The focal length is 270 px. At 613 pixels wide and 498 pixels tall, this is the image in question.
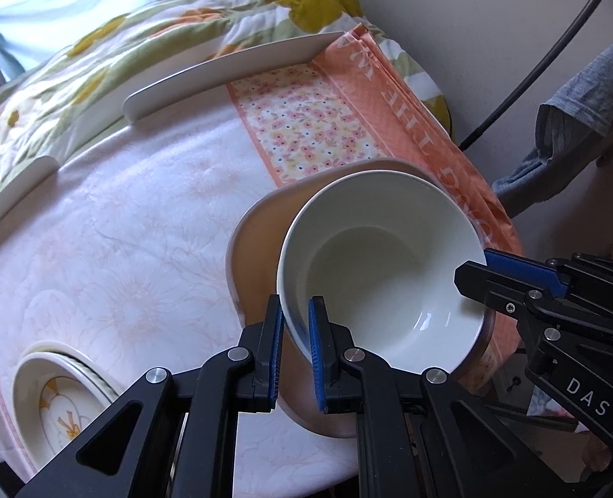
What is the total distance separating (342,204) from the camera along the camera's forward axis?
0.134m

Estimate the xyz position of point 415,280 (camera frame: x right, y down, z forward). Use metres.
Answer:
(0.067, 0.020, 0.154)

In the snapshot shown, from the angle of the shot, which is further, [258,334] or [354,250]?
[354,250]

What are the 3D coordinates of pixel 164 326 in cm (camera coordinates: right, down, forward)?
(-10.6, 5.9, 17.5)

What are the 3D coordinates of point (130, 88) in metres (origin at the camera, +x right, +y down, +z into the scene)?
(-0.368, -0.334, 0.394)

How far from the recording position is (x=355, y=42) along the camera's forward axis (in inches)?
8.49

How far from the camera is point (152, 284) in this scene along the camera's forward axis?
18.2 centimetres

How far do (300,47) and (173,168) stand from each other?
0.622 ft

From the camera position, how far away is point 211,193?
20.6 centimetres

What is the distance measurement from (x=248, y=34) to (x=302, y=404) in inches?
27.13

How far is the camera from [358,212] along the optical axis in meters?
0.143

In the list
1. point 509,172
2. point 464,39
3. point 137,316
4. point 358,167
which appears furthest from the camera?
point 509,172

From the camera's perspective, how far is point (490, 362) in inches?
7.25

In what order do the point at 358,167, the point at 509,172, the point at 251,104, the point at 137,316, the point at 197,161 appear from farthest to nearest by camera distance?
1. the point at 509,172
2. the point at 251,104
3. the point at 197,161
4. the point at 137,316
5. the point at 358,167

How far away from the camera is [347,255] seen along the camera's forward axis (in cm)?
15.6

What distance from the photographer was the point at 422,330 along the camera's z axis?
14.4cm

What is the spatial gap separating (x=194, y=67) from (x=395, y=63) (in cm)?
49.0

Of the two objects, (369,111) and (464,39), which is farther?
(464,39)

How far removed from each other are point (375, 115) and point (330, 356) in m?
0.242

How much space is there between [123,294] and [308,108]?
24.1cm

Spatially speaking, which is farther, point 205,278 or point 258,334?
point 205,278

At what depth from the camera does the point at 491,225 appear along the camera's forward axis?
0.198 metres

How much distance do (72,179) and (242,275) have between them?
239 millimetres
